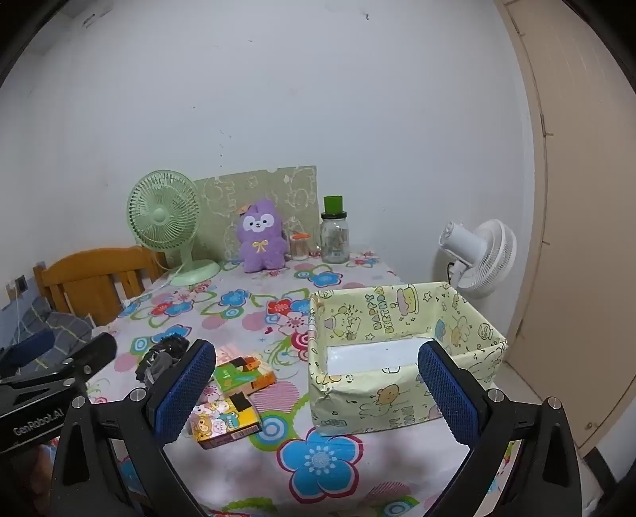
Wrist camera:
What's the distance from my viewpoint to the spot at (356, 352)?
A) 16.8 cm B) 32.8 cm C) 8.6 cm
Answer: B)
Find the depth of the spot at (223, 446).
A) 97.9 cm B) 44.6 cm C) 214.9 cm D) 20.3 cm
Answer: D)
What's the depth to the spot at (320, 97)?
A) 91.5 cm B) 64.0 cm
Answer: B)
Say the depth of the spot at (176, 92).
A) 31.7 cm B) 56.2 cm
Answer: B)
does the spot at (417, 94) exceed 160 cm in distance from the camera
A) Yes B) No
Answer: B)
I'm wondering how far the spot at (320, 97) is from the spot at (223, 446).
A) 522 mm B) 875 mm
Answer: B)
